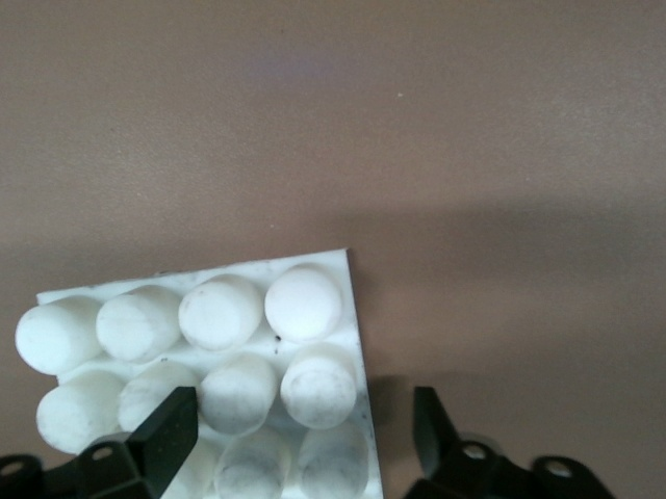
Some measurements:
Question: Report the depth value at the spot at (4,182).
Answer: The depth is 161 millimeters.

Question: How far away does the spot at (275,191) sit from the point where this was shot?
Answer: Depth: 153 millimeters.

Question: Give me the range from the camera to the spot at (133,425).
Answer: Maybe 147 millimeters.

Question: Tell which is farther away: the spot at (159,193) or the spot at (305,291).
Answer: The spot at (159,193) is deeper.

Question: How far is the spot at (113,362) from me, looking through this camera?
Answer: About 160 millimeters.

